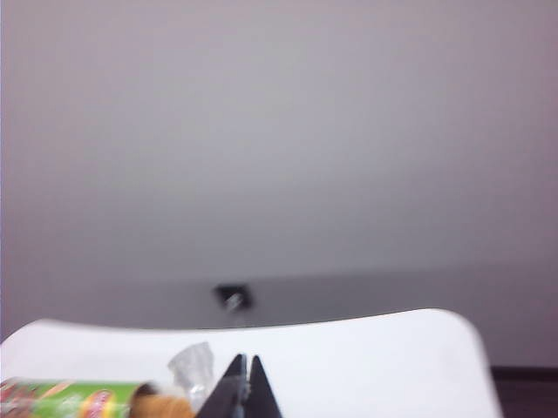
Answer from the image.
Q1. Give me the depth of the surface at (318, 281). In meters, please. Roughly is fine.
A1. 0.97

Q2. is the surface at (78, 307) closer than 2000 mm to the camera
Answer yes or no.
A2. Yes

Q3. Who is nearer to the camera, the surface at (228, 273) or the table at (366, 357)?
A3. table at (366, 357)

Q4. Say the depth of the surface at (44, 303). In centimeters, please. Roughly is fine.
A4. 123

